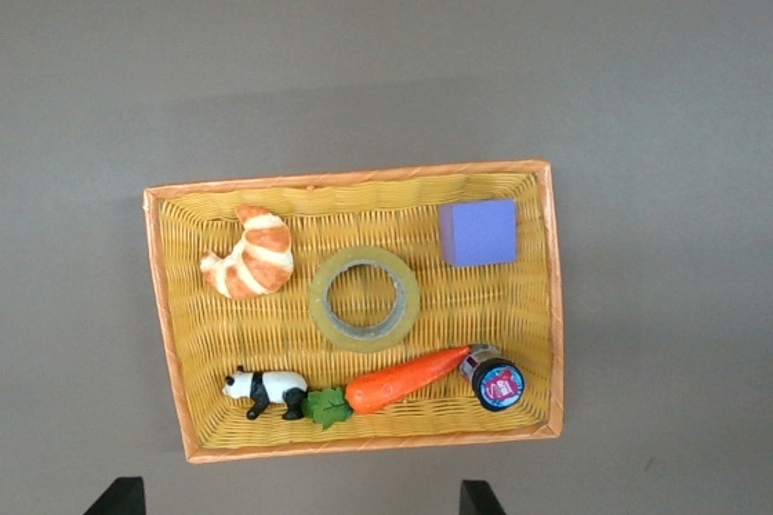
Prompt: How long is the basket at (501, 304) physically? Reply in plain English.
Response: 16 in, roughly.

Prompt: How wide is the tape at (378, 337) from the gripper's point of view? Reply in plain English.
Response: My estimate is 4 in.

